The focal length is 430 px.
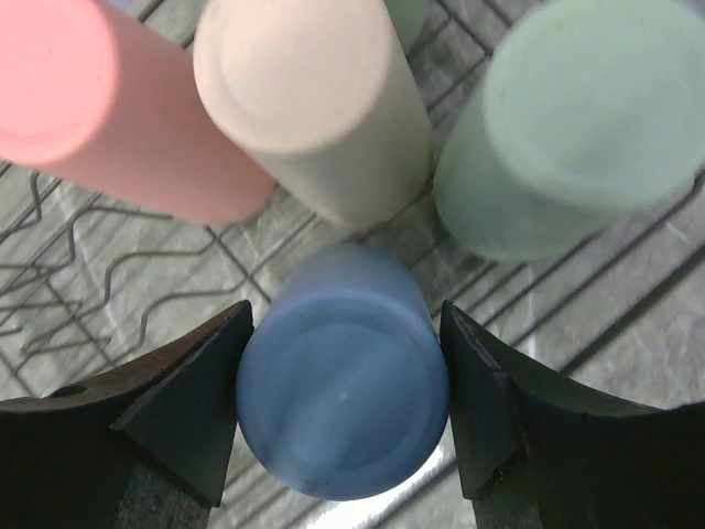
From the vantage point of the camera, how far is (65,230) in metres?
0.306

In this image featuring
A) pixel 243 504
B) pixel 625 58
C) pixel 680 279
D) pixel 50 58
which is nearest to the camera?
pixel 625 58

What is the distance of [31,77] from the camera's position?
13.5 cm

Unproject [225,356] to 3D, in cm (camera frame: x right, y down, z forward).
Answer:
(-3.7, 2.5, 11.7)

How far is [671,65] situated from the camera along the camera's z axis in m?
0.107

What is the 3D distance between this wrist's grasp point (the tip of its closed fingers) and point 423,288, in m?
0.129

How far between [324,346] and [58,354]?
290 millimetres

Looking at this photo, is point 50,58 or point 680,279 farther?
point 680,279

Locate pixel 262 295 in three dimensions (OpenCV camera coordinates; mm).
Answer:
(-64, 22, 284)

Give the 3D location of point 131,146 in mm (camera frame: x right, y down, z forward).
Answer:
(-79, -40, 147)

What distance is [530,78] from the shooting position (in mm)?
113

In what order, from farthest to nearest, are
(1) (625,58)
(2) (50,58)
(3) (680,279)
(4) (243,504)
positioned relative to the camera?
(4) (243,504), (3) (680,279), (2) (50,58), (1) (625,58)

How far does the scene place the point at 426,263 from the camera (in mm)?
270

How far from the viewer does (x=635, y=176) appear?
0.110 meters

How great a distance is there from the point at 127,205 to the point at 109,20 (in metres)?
0.186

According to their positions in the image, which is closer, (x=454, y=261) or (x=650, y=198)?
(x=650, y=198)

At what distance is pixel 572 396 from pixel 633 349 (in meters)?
0.222

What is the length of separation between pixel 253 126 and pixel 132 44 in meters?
0.057

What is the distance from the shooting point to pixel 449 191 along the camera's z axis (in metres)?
0.197

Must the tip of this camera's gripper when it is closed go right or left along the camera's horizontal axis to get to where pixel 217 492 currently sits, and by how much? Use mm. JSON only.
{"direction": "left", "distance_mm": 32}

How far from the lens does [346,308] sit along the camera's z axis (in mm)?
113

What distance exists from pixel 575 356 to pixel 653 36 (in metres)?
0.198

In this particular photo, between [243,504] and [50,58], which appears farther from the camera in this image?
[243,504]

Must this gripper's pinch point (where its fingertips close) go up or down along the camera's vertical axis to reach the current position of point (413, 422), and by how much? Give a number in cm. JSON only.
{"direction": "down", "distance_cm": 2.4}

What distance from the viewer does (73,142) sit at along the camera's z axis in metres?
0.135

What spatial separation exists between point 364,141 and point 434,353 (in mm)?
67

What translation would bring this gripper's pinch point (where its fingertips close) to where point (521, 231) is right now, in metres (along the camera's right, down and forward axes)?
(0.063, -0.029, 0.005)
